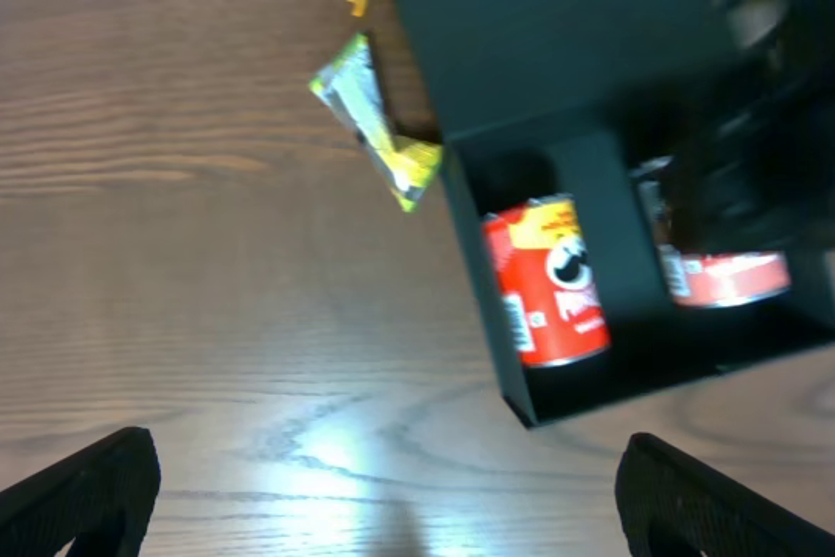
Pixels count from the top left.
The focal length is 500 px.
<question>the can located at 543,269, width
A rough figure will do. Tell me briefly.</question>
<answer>6 cm, roughly.</answer>
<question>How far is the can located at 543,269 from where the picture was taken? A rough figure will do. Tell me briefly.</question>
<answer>31 cm or so.</answer>
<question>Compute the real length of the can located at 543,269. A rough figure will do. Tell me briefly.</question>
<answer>10 cm or so.</answer>
